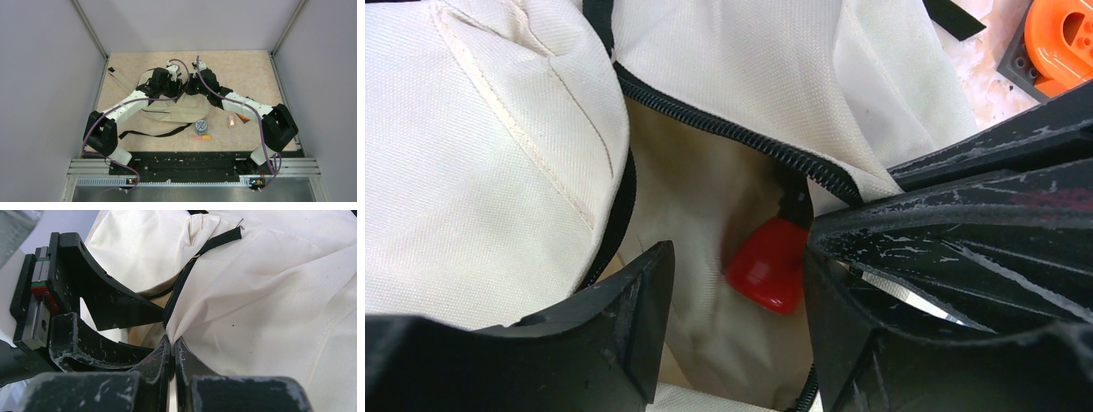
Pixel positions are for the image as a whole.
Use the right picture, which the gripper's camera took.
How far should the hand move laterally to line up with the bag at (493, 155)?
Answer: 9.3 cm to the left or so.
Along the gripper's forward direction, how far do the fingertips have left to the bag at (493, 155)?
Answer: About 2.4 cm, forward only.
